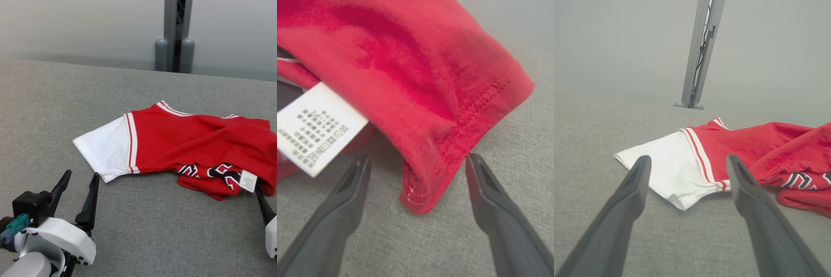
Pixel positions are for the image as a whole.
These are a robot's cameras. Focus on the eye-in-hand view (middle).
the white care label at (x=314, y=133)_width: 3.0 centimeters
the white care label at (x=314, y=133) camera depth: 8.6 centimeters
